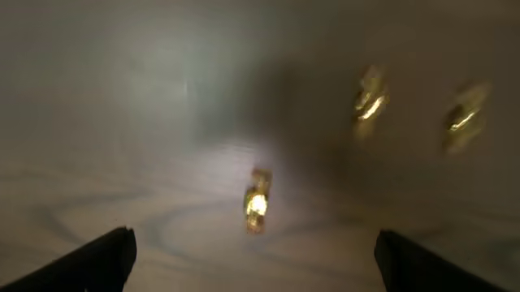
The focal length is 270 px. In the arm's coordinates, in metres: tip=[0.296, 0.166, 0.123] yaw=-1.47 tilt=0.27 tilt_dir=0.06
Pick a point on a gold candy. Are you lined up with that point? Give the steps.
Gold candy: pixel (256, 206)
Going straight down, the gripper lands at: (259, 149)
Error right in the image ≈ -0.001 m
Error up in the image ≈ -0.052 m
Image right, in the arm's axes = (cos(yaw), sin(yaw)) = (cos(-1.47), sin(-1.47)) = (0.101, -0.995)
Image up, in the arm's axes = (-sin(yaw), cos(yaw)) = (0.995, 0.101)
Move = error right × image right + error up × image up = -0.001 × (0.101, -0.995) + (-0.052) × (0.995, 0.101) = (-0.052, -0.004) m
Goal = tip + move = (0.296, 0.166) + (-0.052, -0.004) = (0.244, 0.162) m
Length of the move = √((-0.052)² + (-0.004)²) = 0.052 m
Lined up (within 0.02 m)? 0.052 ≥ 0.02, so no
